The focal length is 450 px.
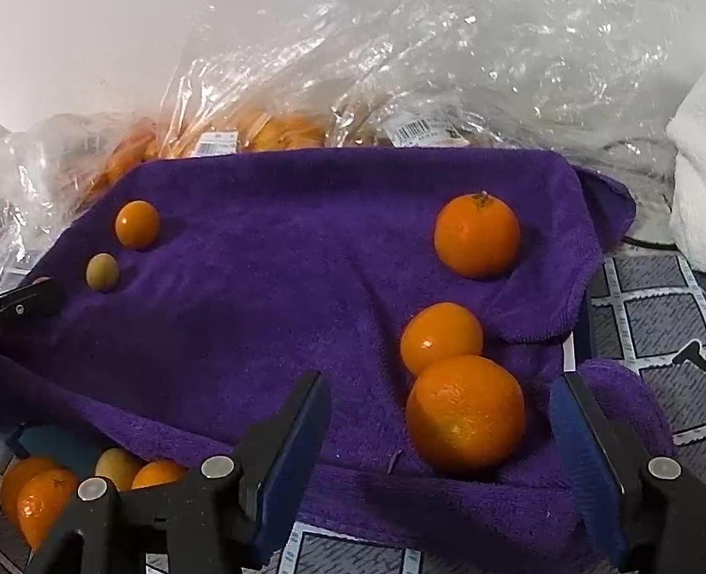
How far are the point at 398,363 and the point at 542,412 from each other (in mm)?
64

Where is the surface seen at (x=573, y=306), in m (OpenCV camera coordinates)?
(0.085, 0.008, 0.160)

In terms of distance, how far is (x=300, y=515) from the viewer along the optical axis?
0.472 ft

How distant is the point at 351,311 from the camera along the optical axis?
217 millimetres

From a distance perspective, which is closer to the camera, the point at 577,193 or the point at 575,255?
the point at 575,255

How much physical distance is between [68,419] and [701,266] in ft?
1.028

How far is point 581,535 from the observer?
10.3cm

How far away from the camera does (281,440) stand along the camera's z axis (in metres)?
0.089

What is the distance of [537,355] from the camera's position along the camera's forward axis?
171 millimetres

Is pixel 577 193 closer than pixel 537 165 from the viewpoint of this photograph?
Yes

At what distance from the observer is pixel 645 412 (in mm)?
112

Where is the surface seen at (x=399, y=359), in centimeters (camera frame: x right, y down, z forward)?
(1.9, 3.1, 19.1)

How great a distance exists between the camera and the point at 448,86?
30.7 cm

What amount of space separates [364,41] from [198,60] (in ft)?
0.534

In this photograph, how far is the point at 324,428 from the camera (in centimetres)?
11.0

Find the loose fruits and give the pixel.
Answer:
(39,497)

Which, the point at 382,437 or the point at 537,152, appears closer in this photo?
the point at 382,437

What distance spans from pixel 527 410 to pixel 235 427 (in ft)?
0.387
